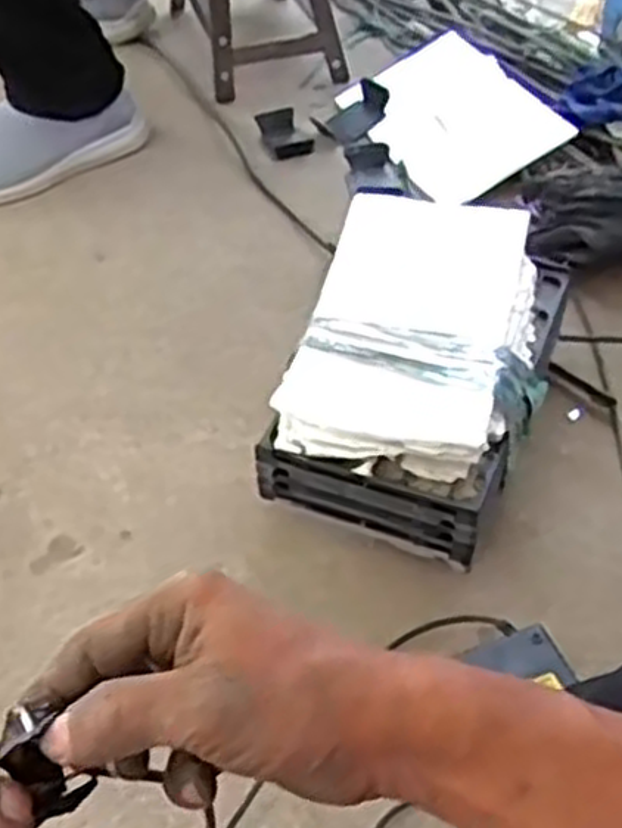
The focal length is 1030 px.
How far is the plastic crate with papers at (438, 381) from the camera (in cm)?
90.6
